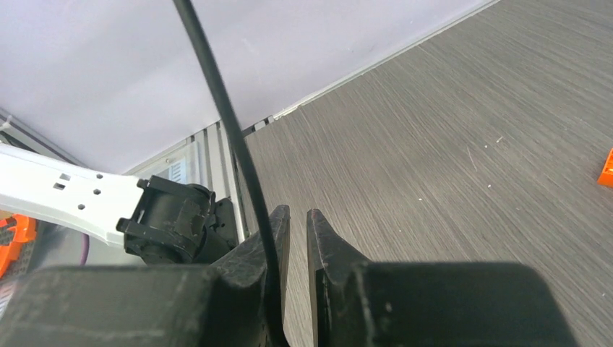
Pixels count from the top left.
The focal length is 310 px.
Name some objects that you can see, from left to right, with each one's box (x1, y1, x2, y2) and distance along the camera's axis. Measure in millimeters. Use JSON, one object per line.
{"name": "orange plastic object", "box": [0, 214, 36, 278], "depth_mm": 595}
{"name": "orange plastic object", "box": [597, 149, 613, 187], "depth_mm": 290}

